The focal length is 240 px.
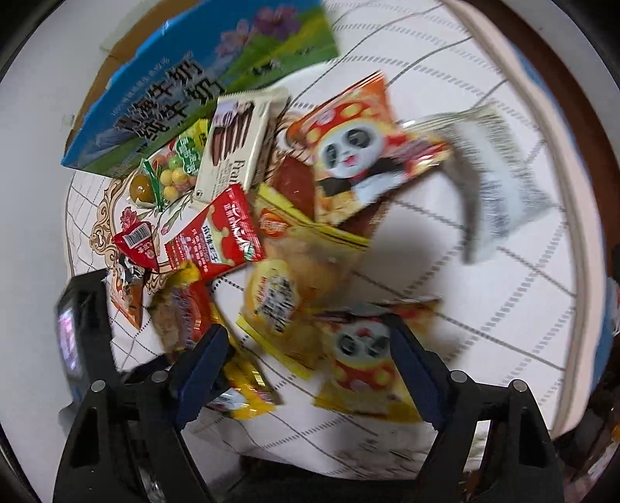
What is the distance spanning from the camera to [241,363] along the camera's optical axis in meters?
0.19

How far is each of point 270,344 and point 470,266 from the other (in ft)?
0.51

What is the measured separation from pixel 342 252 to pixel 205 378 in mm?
108

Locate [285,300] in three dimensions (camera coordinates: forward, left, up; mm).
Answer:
(169, 16, -27)

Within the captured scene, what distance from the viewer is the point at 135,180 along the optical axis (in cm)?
21.7

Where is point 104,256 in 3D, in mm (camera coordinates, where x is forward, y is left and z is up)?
(275, 321, 10)

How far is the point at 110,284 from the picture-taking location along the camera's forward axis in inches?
11.01

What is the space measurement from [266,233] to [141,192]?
0.18 metres

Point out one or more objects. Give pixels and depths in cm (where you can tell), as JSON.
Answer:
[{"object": "cardboard box", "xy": [194, 81], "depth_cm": 14.9}, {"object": "panda pouch", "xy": [364, 356]}]

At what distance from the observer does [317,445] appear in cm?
17.6

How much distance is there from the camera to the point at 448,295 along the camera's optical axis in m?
0.13

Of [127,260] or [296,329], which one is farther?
[127,260]

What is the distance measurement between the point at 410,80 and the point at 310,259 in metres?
0.16

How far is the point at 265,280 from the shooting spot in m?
0.17

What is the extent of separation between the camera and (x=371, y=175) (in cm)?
13.2

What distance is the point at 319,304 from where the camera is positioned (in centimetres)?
16.1

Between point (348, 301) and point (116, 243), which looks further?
point (116, 243)

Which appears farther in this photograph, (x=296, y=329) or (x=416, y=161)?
(x=296, y=329)
